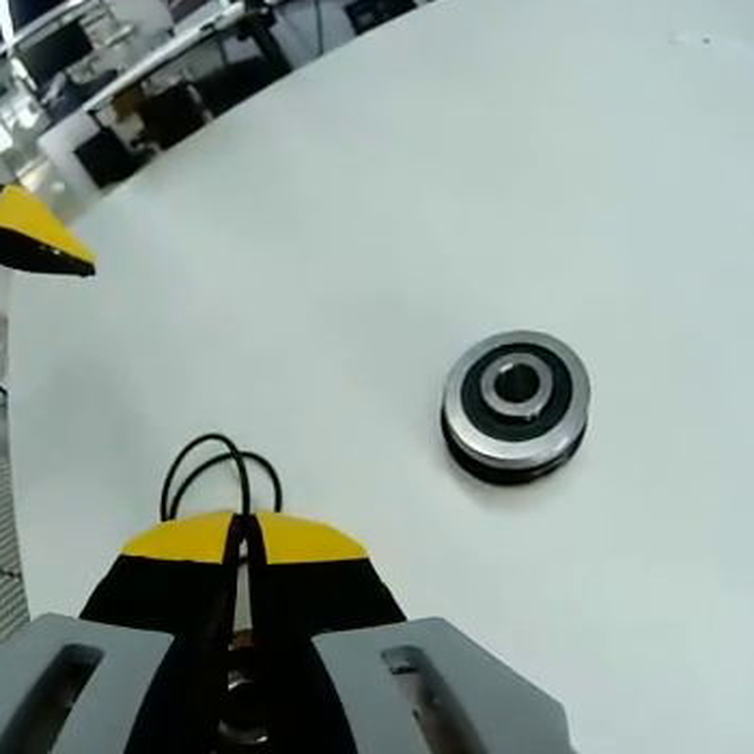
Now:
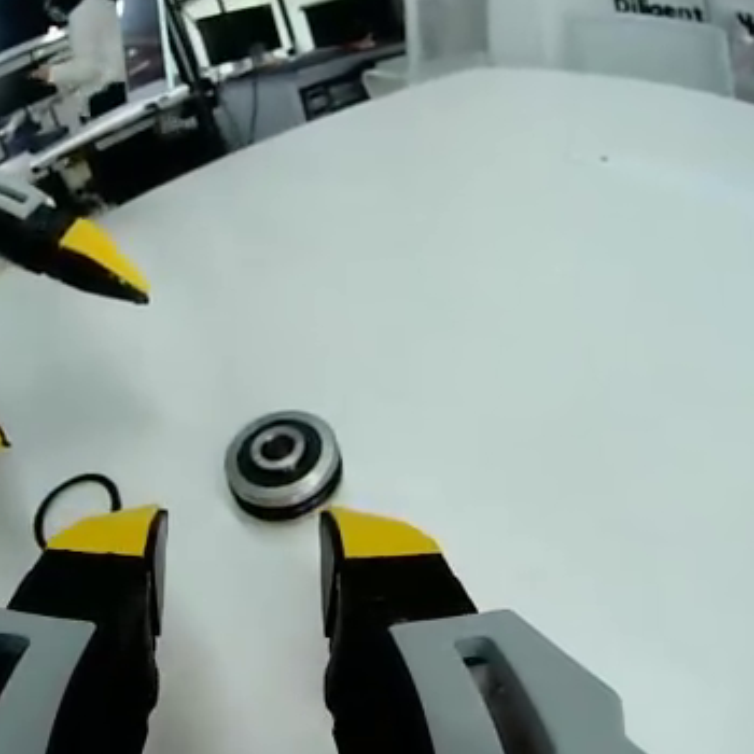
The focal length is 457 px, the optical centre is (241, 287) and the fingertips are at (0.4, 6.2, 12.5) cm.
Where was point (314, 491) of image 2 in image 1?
[560, 446]
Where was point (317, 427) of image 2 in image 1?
[561, 356]
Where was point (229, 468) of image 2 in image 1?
[448, 410]
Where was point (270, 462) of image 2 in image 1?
[507, 403]
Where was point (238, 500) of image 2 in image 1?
[455, 455]
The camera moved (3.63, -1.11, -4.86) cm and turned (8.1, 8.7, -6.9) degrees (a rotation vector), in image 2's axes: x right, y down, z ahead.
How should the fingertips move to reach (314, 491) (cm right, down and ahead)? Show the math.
Same point in image 1: (560, 446)
Lens distortion: too large to triangulate
Depth: about 14.0 cm
Right of the camera: about 2.4 cm
Down from the camera: about 6.8 cm
Offset = (right, down, depth) - fingertips = (2.4, 6.8, 14.0) - (0.4, 6.2, 12.5) = (2.0, 0.6, 1.5) cm
Would the fingertips close on that exact spot? maybe
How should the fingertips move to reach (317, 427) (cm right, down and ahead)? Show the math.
Same point in image 1: (561, 356)
Lens distortion: too large to triangulate
Depth: about 16.0 cm
Right of the camera: about 2.8 cm
Down from the camera: about 5.1 cm
Offset = (right, down, depth) - fingertips = (2.8, 5.1, 16.0) - (0.4, 6.2, 12.5) = (2.4, -1.1, 3.5) cm
Would the fingertips close on that exact spot? no
